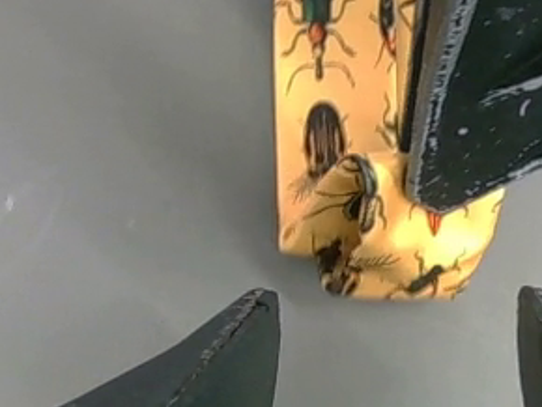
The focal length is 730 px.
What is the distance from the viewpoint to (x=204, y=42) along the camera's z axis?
210 mm

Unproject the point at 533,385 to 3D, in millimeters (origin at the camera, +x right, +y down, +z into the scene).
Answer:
(47, 33, 124)

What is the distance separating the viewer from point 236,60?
20.9 centimetres

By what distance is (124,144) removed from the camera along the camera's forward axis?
204 millimetres

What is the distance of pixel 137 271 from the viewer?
0.20 metres

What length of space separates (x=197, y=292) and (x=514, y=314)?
0.09 m

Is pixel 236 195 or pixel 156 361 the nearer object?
pixel 156 361

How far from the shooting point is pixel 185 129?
205 mm

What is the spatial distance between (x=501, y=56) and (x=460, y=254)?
0.06 meters

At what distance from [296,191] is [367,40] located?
49mm

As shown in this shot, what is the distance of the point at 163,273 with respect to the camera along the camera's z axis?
19.9cm

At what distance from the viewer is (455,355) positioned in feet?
0.65

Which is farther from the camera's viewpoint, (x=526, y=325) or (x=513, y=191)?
(x=513, y=191)

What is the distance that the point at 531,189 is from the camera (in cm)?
20.8

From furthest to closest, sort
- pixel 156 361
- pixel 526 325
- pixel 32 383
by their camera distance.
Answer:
pixel 32 383
pixel 526 325
pixel 156 361

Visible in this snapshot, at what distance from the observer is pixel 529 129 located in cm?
13.9

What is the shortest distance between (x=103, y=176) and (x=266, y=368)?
0.278ft

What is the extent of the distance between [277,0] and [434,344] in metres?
0.11

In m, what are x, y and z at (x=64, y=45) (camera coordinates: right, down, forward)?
(-0.054, -0.042, 0.207)

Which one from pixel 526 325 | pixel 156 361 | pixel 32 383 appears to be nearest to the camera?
pixel 156 361

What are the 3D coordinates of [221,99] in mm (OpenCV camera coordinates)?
(-13, -29, 207)

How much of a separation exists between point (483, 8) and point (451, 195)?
52 millimetres
